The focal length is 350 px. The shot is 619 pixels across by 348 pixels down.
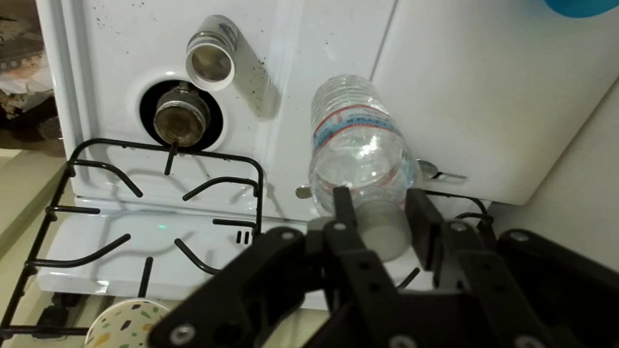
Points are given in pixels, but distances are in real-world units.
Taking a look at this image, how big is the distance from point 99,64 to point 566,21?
1.713 ft

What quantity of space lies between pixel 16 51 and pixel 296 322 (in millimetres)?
586

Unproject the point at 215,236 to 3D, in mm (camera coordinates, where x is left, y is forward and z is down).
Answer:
(133, 491, 85)

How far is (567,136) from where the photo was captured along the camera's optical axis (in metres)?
0.480

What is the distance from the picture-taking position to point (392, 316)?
0.076 metres

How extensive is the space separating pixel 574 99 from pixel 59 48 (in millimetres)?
604

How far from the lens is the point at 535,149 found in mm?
490

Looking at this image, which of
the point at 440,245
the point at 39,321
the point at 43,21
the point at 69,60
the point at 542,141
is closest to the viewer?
the point at 440,245

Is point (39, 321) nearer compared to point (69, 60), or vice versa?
point (69, 60)

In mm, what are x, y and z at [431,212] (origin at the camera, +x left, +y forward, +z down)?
(-48, 141, 15)

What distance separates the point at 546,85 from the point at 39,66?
2.380 feet

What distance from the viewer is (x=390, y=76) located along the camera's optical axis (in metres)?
0.412

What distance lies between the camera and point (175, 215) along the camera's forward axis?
1.662 feet

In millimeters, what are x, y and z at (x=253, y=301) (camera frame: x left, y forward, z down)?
(16, 95, 34)

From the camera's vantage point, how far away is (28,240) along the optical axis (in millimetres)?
531

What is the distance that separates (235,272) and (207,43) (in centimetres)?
25.9

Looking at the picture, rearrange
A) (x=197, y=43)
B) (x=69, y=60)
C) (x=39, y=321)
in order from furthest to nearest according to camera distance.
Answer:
(x=39, y=321) > (x=69, y=60) > (x=197, y=43)

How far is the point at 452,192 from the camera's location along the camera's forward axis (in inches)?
20.51

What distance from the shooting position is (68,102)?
408 mm

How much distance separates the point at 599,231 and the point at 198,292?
51.6 centimetres

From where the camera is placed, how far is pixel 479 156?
0.487 m

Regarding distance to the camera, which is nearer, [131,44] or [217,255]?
[131,44]

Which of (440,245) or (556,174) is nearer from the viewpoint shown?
(440,245)
